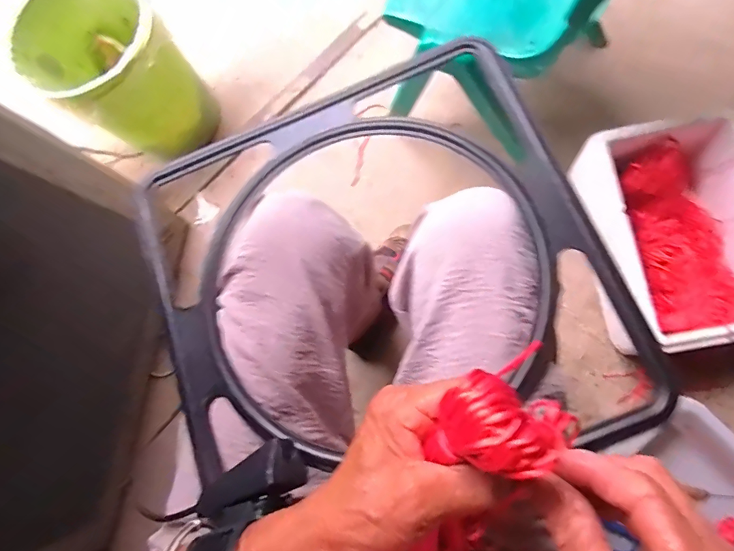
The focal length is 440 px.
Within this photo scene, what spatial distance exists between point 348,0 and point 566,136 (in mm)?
623

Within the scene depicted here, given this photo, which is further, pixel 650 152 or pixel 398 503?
pixel 650 152

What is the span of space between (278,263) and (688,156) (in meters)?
0.731

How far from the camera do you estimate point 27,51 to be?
758mm

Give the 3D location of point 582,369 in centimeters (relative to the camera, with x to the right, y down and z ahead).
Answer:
(37.4, 16.4, 74.0)

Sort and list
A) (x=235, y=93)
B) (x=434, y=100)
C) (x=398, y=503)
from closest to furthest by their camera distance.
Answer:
(x=398, y=503) → (x=434, y=100) → (x=235, y=93)

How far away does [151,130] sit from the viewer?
827mm

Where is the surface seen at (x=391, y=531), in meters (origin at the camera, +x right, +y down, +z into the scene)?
(0.012, 0.116, 0.201)

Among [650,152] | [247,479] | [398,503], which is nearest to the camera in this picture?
[398,503]

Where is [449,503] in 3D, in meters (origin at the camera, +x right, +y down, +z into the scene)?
(0.038, 0.102, 0.197)

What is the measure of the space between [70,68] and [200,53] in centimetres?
22.5

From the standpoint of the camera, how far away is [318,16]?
3.446 ft

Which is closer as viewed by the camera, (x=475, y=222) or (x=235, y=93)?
(x=475, y=222)

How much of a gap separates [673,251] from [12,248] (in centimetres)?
101.1

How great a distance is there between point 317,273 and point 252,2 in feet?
2.826

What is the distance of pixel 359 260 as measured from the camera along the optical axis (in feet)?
1.242

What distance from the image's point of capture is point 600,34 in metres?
0.814

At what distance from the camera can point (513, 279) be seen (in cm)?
29.6

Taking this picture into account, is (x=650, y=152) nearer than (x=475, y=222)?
No

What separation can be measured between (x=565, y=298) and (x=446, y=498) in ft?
2.076

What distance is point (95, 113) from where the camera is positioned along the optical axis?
2.425 feet

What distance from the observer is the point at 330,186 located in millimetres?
858

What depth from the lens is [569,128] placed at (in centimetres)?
80.0
